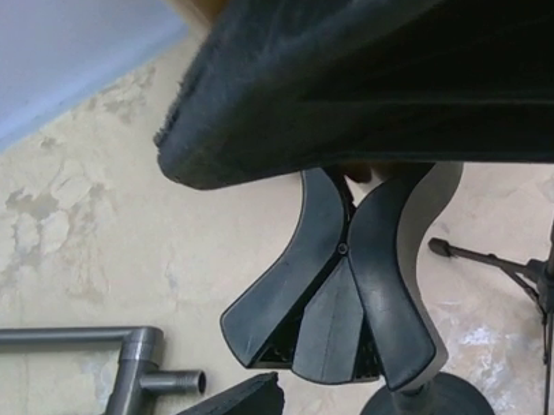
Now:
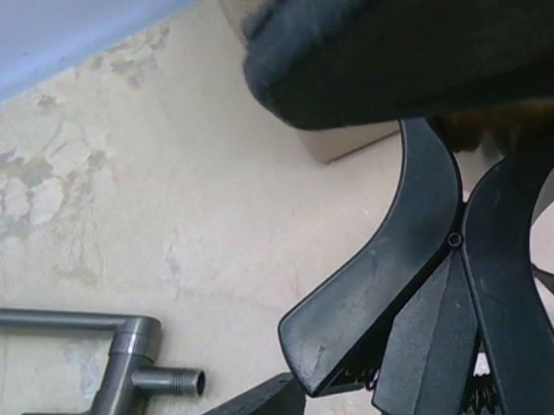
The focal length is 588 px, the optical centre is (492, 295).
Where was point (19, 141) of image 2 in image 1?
[27, 180]
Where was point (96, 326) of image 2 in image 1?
[105, 339]
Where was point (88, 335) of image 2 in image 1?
[99, 347]
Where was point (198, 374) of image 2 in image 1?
[199, 375]
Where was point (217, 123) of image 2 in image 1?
hidden
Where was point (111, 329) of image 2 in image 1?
[119, 340]
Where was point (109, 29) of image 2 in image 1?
[101, 73]
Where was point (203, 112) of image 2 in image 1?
hidden
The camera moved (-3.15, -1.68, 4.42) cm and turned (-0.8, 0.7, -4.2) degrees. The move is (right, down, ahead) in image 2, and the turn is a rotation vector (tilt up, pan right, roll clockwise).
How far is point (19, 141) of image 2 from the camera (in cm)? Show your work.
Same point in image 1: (27, 180)
Lens distortion: too large to triangulate
Depth: about 48.2 cm
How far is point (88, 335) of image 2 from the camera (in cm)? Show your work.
Same point in image 1: (99, 347)
Lens distortion: too large to triangulate
Depth: about 40.8 cm
